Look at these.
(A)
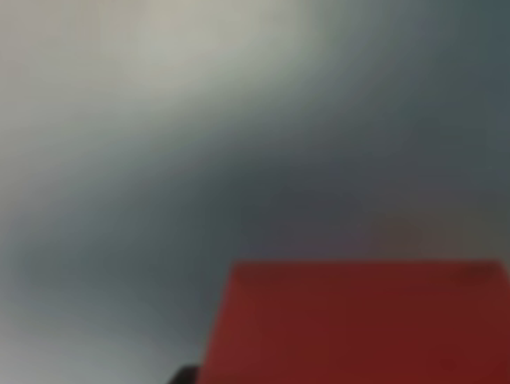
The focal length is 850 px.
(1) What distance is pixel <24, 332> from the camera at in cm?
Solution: 15.0 cm
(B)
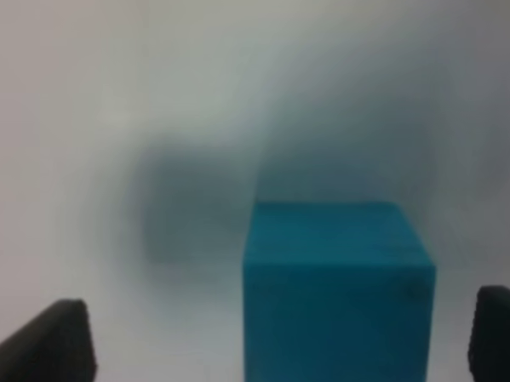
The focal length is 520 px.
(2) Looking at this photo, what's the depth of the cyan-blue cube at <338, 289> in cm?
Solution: 10.8 cm
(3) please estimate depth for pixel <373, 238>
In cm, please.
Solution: 12.2 cm
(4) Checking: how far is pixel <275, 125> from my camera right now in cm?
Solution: 14.2 cm
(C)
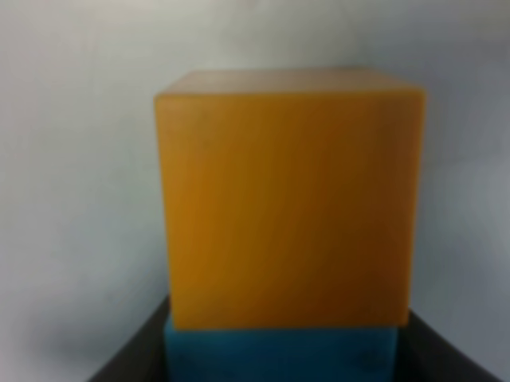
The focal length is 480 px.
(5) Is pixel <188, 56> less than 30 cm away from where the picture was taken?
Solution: yep
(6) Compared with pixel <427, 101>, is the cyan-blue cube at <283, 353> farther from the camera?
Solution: nope
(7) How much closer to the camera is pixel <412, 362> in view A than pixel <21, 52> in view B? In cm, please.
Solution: 3.6 cm
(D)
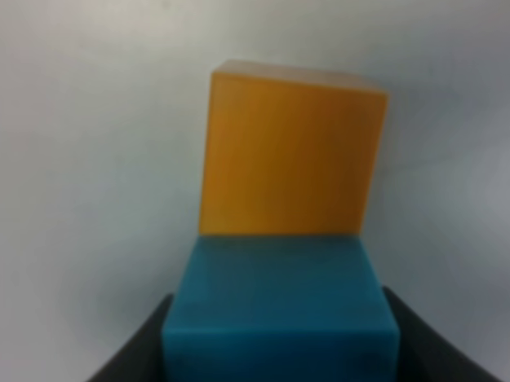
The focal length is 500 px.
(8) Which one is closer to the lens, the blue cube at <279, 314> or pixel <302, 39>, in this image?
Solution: the blue cube at <279, 314>
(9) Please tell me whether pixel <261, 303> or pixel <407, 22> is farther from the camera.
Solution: pixel <407, 22>
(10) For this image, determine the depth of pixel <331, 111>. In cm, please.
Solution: 11.5 cm
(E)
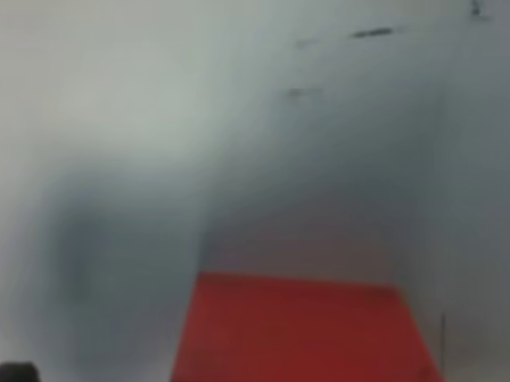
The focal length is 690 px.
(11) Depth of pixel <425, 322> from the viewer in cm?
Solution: 13.9 cm
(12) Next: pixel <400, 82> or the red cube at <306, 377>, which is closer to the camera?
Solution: the red cube at <306, 377>
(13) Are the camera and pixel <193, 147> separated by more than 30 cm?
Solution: nope
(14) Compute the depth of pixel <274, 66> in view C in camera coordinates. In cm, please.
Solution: 10.7 cm
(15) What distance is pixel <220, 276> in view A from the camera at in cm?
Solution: 14.3 cm
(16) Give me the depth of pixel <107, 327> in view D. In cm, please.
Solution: 10.7 cm
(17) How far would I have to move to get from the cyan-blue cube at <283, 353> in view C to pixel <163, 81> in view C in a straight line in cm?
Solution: 6.2 cm
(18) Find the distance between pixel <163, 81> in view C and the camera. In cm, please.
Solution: 10.6 cm
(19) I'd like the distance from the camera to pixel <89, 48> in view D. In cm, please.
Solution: 14.1 cm
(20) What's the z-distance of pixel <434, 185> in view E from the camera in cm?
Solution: 13.2 cm
